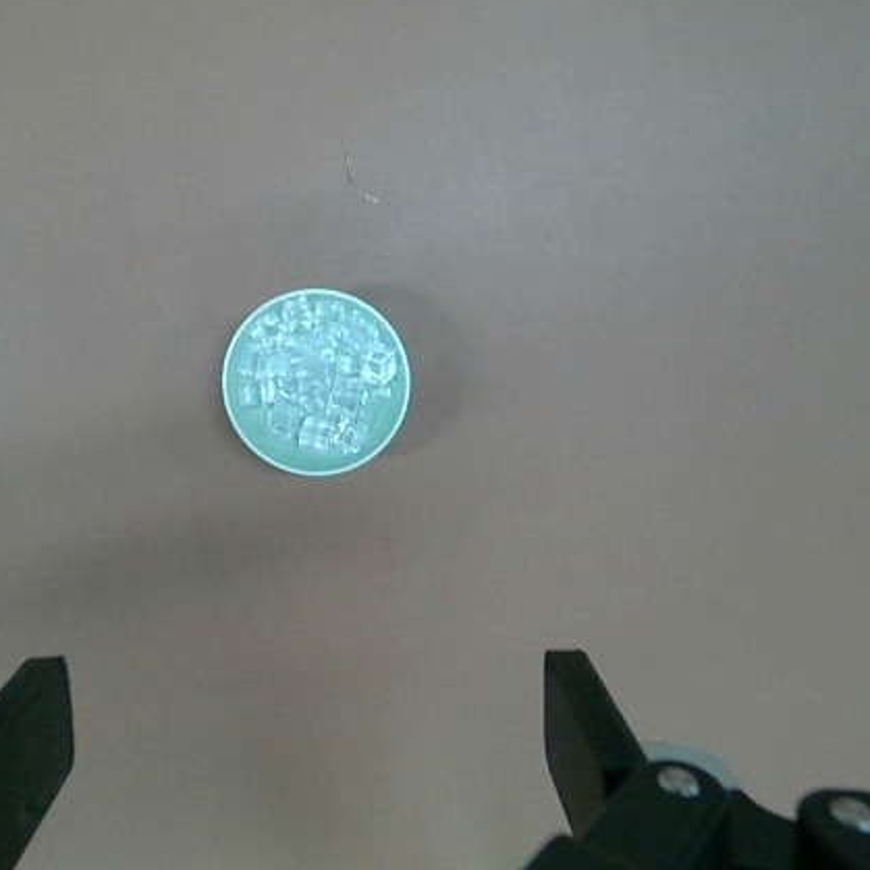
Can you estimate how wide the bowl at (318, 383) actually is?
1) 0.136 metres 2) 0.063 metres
1) 0.136 metres

